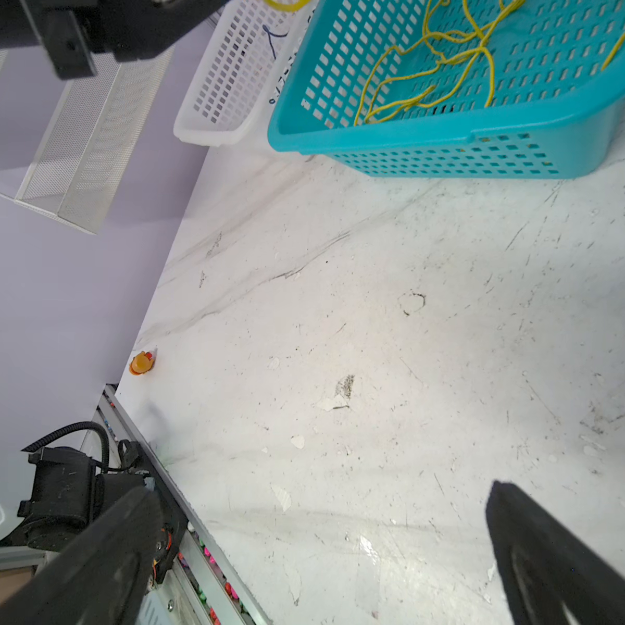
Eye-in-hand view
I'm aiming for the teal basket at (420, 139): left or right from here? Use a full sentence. To center on the teal basket at (420, 139), the arm must translate right.
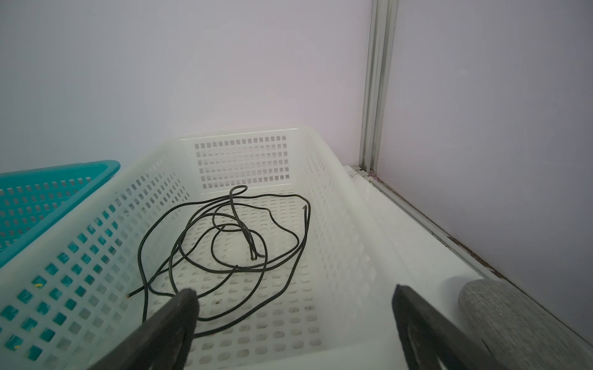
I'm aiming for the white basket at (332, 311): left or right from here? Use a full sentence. To center on the white basket at (332, 311), the arm must translate right.
